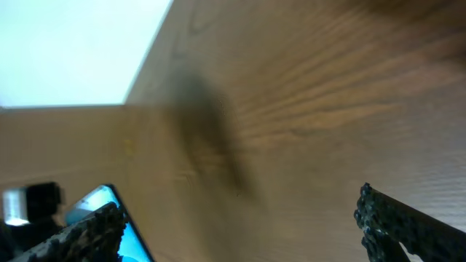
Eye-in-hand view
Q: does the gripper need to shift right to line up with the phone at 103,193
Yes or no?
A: no
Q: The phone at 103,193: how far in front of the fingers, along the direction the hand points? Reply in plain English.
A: Only counting the approach direction, the phone at 103,193 is forward of the fingertip plane by 5.4 in.
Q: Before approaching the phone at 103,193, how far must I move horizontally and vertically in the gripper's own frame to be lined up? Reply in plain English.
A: The alignment correction needed for the phone at 103,193 in the tool frame is 5.7 in left and 4.1 in down.
